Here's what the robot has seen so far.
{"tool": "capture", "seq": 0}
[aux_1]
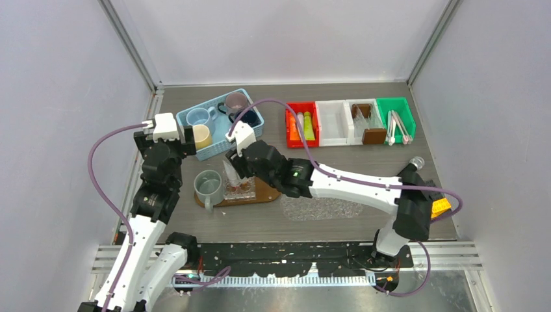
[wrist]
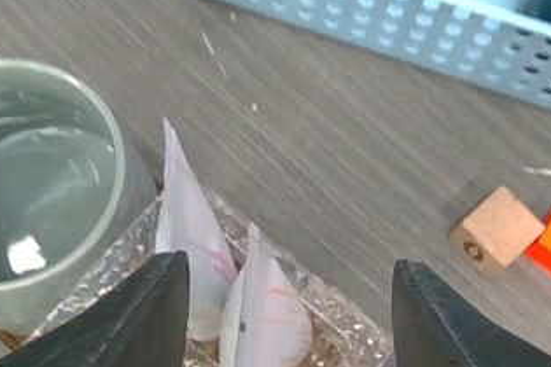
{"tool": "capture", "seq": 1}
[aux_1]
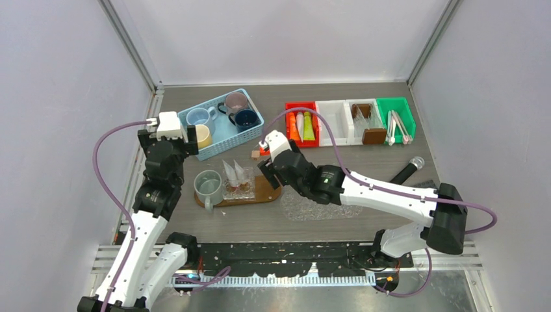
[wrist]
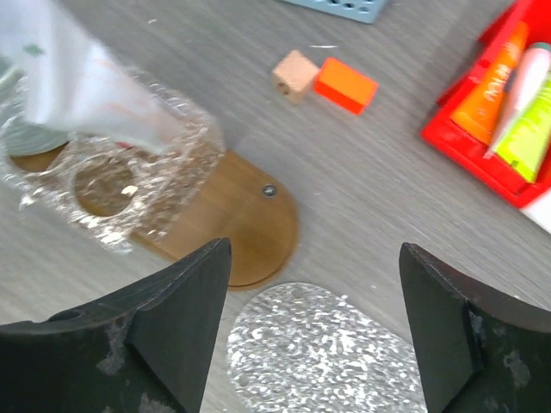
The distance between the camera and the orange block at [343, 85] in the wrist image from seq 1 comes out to 33 cm.
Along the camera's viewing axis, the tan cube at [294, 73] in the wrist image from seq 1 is 32 cm out.
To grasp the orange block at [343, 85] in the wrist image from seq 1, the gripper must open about 4 cm.
